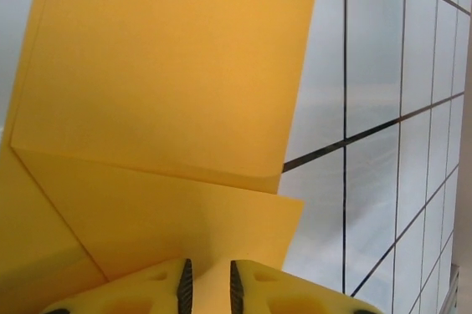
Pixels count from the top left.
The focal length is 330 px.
Wrist image vertical direction from the gripper axis for the orange-yellow paper sheet near <150, 114> - Up
lateral correction for the orange-yellow paper sheet near <150, 114> - Left
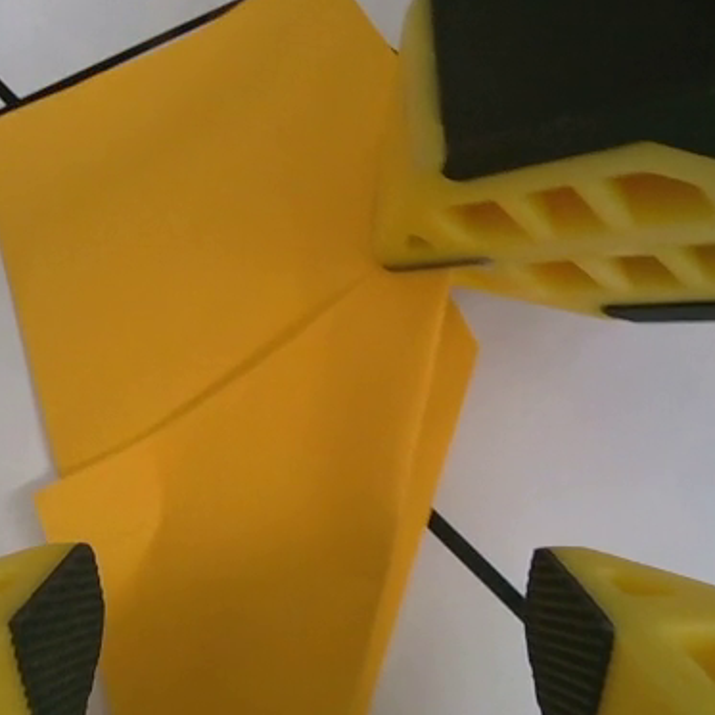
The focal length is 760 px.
lateral correction for the orange-yellow paper sheet near <250, 388> - Left
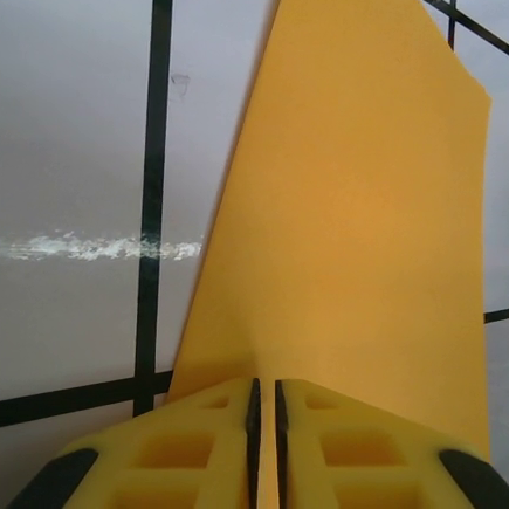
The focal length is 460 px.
lateral correction for the orange-yellow paper sheet near <339, 283> - Right
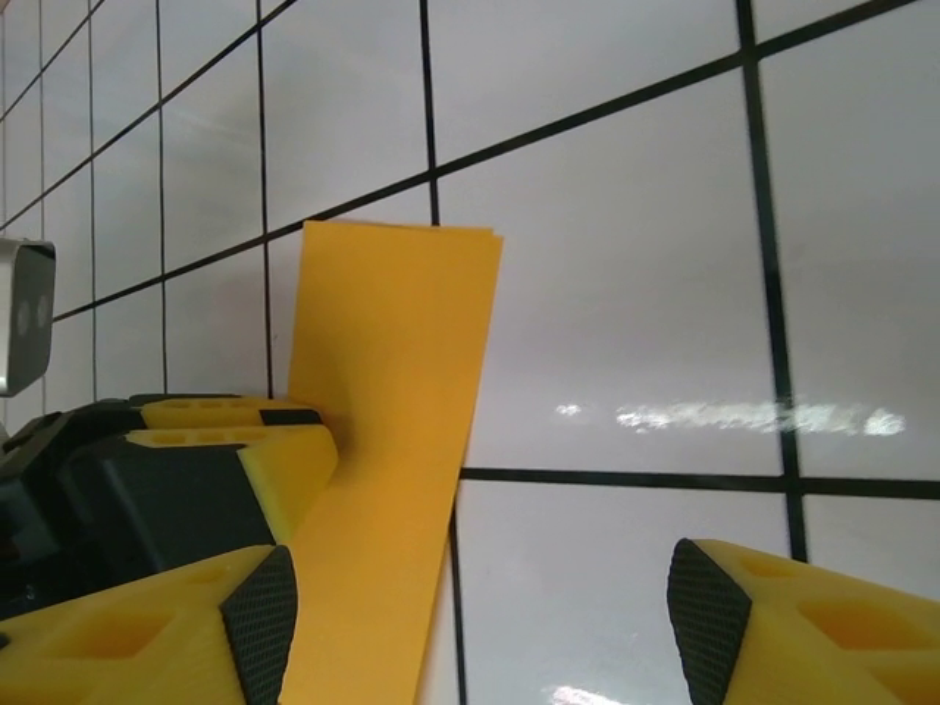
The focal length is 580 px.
lateral correction for the orange-yellow paper sheet near <392, 300> - Left
